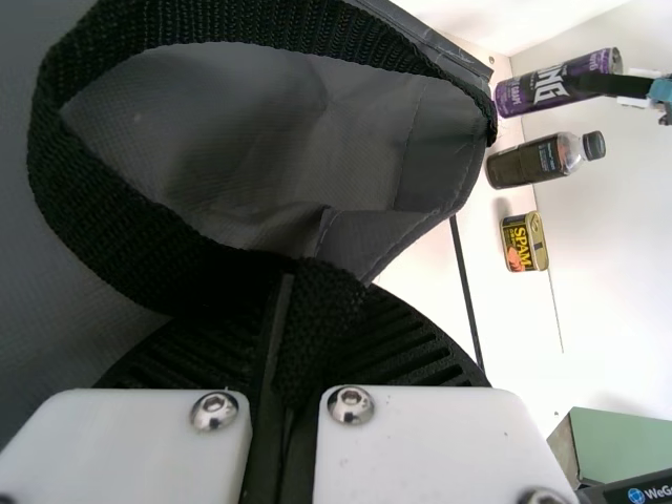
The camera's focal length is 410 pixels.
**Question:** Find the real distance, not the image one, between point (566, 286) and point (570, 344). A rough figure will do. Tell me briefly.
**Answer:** approx 0.12 meters

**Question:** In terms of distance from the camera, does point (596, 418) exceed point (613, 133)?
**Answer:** yes

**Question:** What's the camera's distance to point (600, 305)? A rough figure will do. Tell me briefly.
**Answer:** Somewhere near 0.74 meters.

